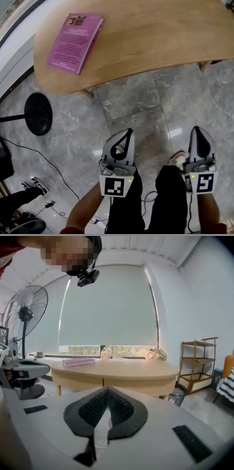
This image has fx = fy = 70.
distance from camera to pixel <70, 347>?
Around 113.0 cm.

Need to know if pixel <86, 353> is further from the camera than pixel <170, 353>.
Yep

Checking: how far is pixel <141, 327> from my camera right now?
About 103.5 cm from the camera.

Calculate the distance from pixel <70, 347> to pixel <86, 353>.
The distance is about 34.6 cm.

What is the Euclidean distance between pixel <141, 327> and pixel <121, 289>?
Around 78.5 cm.

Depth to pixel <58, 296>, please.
It's roughly 93.0 cm from the lens.

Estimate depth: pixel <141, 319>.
About 102.6 cm.

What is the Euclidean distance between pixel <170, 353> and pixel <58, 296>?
That's roughly 237.1 cm.

